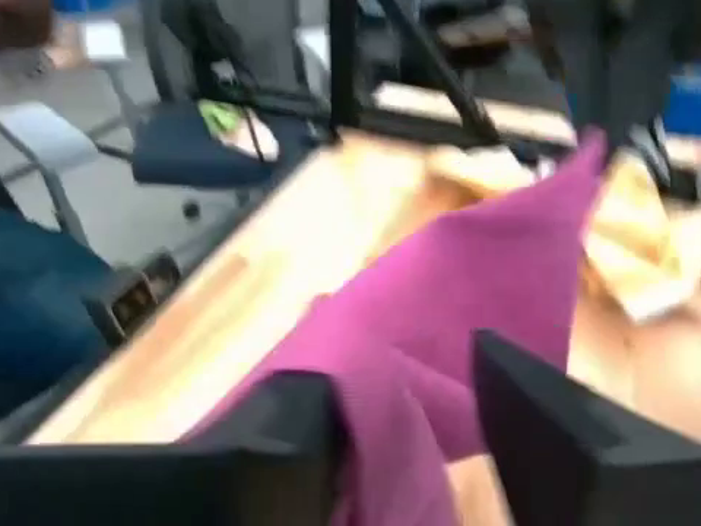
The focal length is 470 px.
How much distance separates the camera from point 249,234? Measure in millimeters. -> Around 526 mm.
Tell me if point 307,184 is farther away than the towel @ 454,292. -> Yes.
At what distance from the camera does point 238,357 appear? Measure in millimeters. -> The camera is 400 mm from point 238,357.
